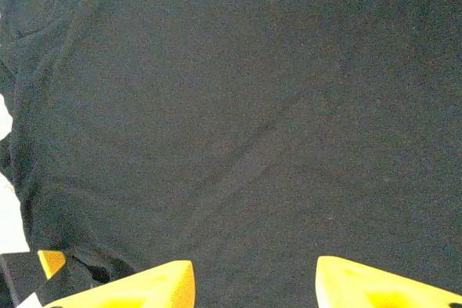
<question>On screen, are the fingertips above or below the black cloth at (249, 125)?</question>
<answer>below</answer>
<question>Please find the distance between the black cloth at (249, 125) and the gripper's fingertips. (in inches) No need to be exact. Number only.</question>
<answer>7</answer>
